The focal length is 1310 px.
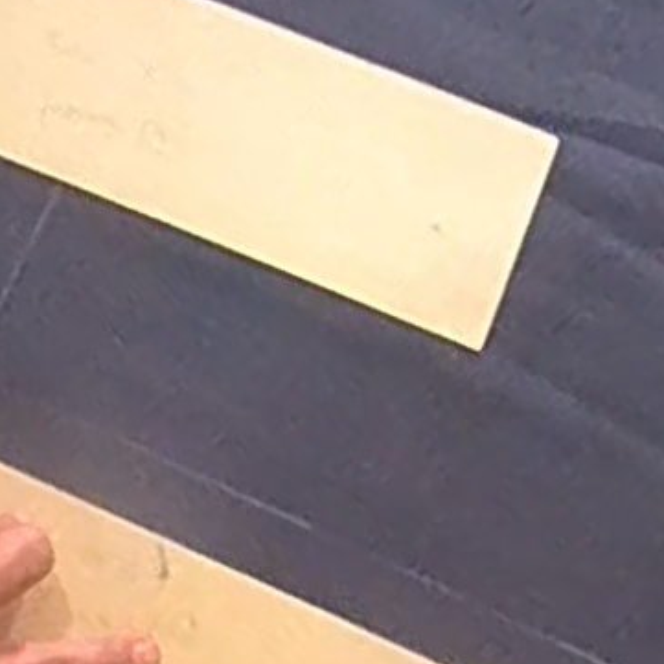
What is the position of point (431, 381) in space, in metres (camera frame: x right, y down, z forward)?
(0.039, 0.020, 0.524)

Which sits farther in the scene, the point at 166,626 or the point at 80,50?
the point at 80,50

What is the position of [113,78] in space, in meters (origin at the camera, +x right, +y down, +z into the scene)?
(-0.090, -0.104, 0.533)

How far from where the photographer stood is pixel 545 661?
0.502 metres

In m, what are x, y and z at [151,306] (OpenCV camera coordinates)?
(-0.072, -0.010, 0.520)

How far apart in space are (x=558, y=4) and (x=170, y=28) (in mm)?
165

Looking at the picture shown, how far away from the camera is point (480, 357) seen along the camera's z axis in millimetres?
526

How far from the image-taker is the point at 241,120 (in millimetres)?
535

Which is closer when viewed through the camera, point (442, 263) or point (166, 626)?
point (166, 626)

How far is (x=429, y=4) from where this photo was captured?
57.0cm

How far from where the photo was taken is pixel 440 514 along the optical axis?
51.5 cm

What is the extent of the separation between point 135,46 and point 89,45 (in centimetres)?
1.9

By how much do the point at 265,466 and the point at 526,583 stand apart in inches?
4.29

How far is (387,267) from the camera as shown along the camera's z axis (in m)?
0.530

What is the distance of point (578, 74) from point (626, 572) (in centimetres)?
20.7

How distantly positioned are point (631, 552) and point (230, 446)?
0.158 m

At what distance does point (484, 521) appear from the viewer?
51.4 centimetres

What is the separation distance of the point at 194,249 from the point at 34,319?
0.070 metres

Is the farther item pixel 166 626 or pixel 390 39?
pixel 390 39

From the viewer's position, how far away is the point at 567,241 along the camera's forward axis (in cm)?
54.1

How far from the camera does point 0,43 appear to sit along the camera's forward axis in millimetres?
532
